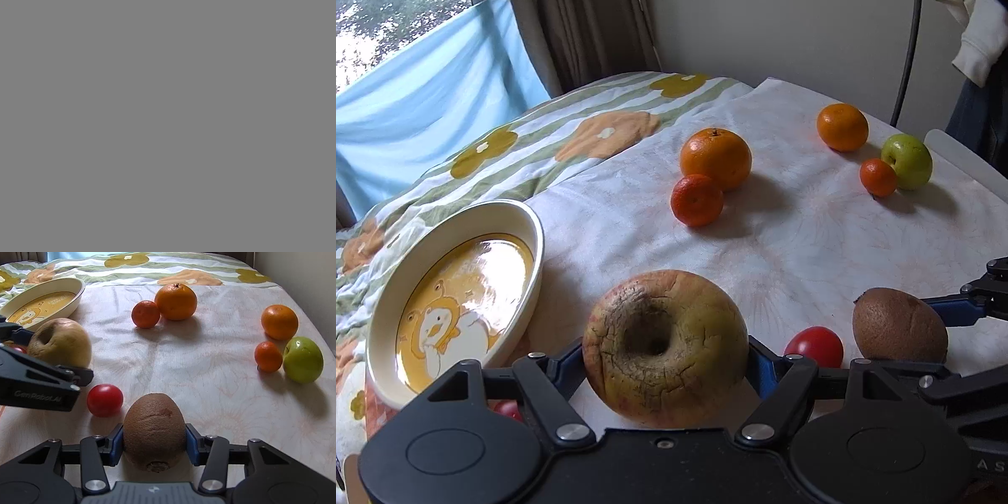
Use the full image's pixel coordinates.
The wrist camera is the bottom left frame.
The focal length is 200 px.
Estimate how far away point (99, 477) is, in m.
0.06
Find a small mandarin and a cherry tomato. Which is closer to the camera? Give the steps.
Small mandarin: pixel (145, 313), depth ~ 25.2 cm
Cherry tomato: pixel (104, 400), depth ~ 16.9 cm
Comparison: 16.9 < 25.2
Answer: cherry tomato
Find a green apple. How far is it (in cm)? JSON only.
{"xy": [303, 359], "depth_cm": 17.1}
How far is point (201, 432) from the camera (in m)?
0.17
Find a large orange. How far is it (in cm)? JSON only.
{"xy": [176, 300], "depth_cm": 25.0}
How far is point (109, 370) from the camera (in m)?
0.22
